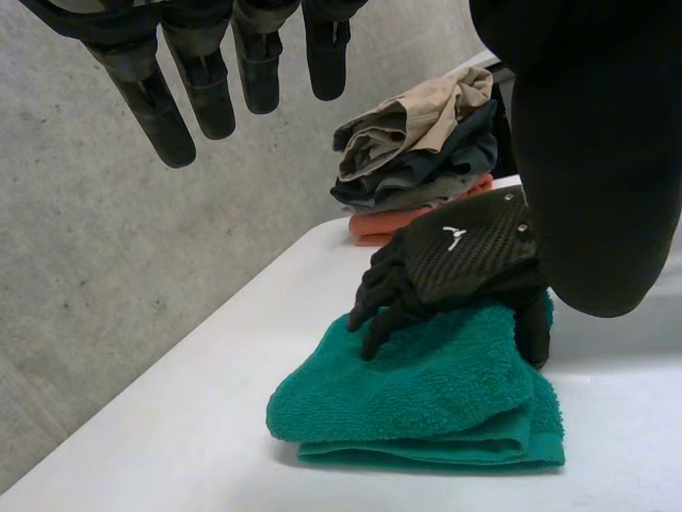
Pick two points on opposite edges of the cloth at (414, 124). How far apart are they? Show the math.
Real size ≈ 25.0 cm
Opposite edges: (343, 159), (492, 87)
Size in pixels = √((492 - 343)² + (159 - 87)²) = 165 px
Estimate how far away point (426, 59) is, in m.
1.685
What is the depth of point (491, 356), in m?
0.259
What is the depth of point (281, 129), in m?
0.979
